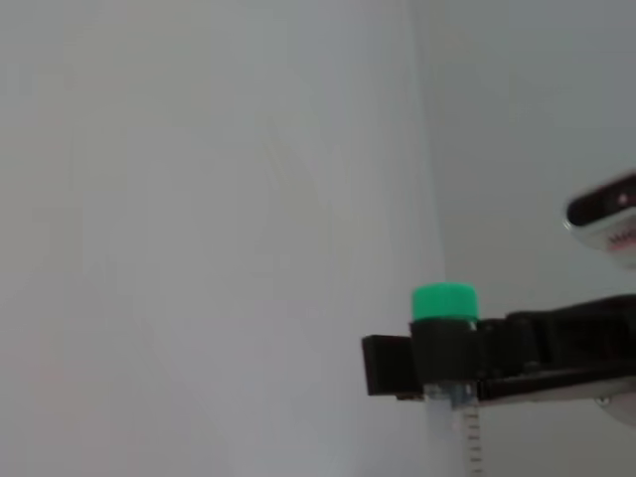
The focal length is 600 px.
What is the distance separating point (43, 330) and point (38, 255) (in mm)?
38

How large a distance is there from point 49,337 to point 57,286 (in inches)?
1.03

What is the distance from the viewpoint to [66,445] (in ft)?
0.996

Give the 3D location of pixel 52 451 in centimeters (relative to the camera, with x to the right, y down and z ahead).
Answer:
(-12.6, 10.3, 29.8)

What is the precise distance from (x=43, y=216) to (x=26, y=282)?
0.120 ft

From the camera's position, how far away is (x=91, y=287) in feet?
1.086

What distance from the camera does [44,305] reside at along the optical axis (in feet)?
1.009

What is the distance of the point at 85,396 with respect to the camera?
1.041ft

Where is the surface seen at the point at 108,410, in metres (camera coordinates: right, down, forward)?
(-0.108, 0.091, 0.326)

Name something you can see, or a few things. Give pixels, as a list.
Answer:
- capped tube [444,302]

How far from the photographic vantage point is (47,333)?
30.7cm

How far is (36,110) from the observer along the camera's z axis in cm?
32.5

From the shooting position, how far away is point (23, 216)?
1.010 ft

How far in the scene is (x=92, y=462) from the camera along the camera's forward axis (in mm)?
313

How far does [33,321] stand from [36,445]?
0.059 m
